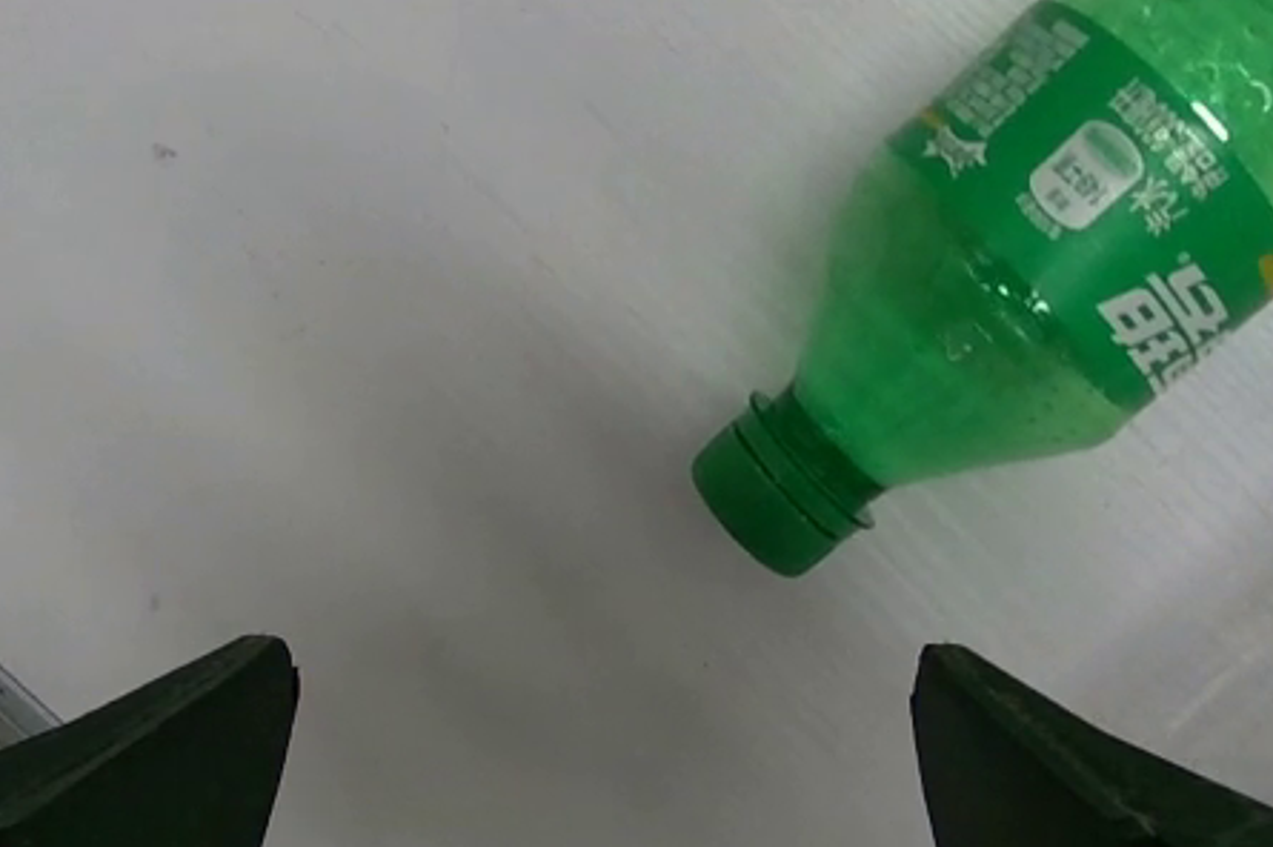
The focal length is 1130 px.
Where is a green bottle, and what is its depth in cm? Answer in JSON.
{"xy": [1088, 273], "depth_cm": 16.0}
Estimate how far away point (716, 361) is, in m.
0.232
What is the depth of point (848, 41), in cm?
21.1
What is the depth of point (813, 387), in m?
0.191
